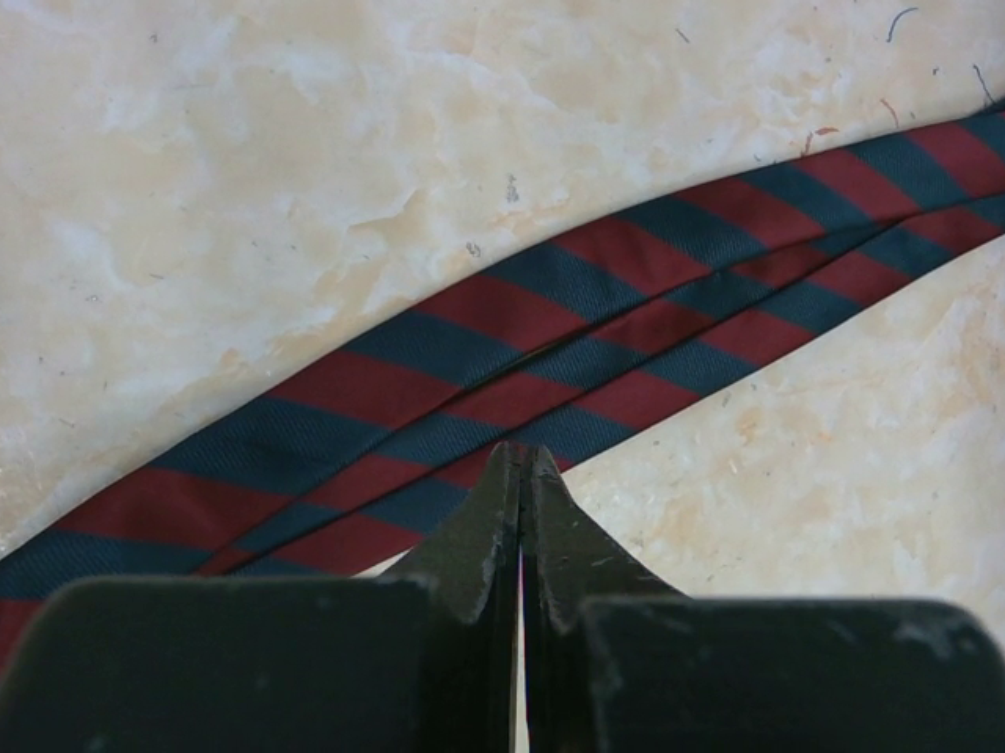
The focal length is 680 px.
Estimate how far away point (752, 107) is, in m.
0.264
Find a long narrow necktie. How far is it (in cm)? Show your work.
Position in the image: (605, 328)
Edge pixels: (488, 268), (584, 459)
Span in pixels = √((584 − 488)² + (459 − 268)²) = 214 px
Actual span ≈ 7.7 cm
Depth = focal length × actual span ÷ span in pixels = 680 × 7.7 ÷ 214 = 24.5 cm
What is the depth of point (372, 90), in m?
0.222
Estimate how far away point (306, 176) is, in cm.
21.8
